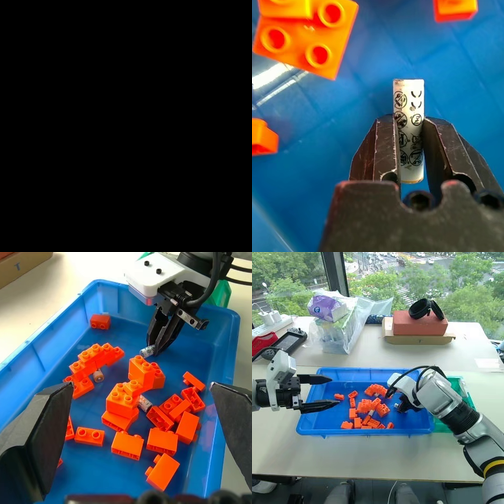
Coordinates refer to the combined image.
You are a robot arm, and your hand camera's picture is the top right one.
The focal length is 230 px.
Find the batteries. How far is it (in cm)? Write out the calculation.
Location: (409, 109)
Edge pixels: (409, 79), (409, 183)
Span in the image = 183 - 79 = 104 px
Actual span: about 4.9 cm
Distance from the camera = focal length * actual span / span in the image = 230 * 4.9 / 104 = 10.8 cm
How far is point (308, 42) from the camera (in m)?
0.09
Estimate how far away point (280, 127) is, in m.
0.11
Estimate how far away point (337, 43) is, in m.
0.09
